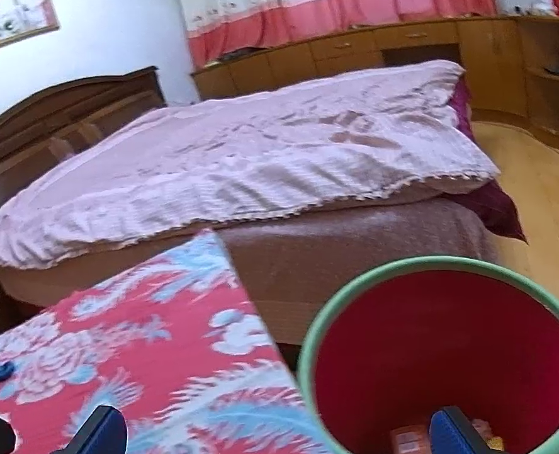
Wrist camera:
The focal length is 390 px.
How far back from the lens is pixel (168,154)?
Answer: Pixel (168,154) is at a depth of 154 cm.
I want to know how far pixel (422,351) is from the camera.
Answer: The camera is separated from pixel (422,351) by 38 cm.
Based on this photo, what's the distance between pixel (513,191) and pixel (393,155)?
Answer: Going straight from pixel (513,191) to pixel (393,155) covers 119 cm.
For my depth test, please say which of pixel (393,155) and pixel (513,191) is the farther object.
Answer: Of pixel (393,155) and pixel (513,191), the one with the larger depth is pixel (513,191).
Pixel (449,99) or pixel (305,65), which one's closer?
Answer: Measured from the camera, the closer of pixel (305,65) and pixel (449,99) is pixel (449,99).
distance from pixel (422,351) to pixel (305,65)?
Answer: The actual distance between pixel (422,351) and pixel (305,65) is close to 293 cm.
Please report the distance between the lens and pixel (303,49).
Answer: The distance between the lens and pixel (303,49) is 289 cm.
